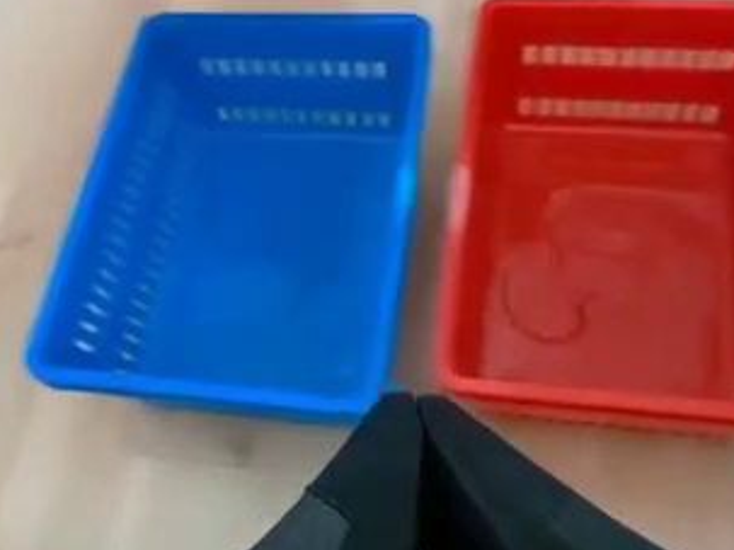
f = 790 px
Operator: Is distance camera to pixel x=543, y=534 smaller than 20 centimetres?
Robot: Yes
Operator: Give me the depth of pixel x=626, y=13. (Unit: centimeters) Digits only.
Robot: 28.1
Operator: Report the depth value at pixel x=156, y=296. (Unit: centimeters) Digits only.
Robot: 30.6
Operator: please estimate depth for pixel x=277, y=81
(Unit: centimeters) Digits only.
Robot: 32.2
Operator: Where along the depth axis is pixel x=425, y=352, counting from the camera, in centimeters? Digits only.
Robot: 29.4
